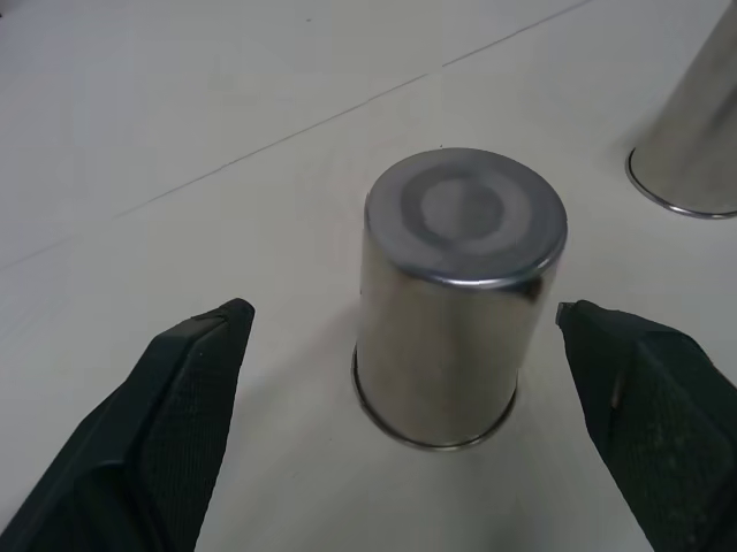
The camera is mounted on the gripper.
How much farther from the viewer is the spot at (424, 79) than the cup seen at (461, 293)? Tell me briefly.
7.4 inches, approximately.
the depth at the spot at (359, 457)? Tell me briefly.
Depth: 5.7 inches.
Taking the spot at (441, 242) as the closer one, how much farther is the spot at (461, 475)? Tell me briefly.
Roughly 1.5 inches farther from the camera.
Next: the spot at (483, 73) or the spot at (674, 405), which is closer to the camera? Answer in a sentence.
The spot at (674, 405) sits closer.
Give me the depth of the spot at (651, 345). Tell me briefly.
Close to 2.7 inches.
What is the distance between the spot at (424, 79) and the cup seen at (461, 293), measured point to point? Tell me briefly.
Just about 9.0 inches.
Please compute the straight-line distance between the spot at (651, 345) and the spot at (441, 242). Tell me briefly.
Estimated: 1.8 inches.
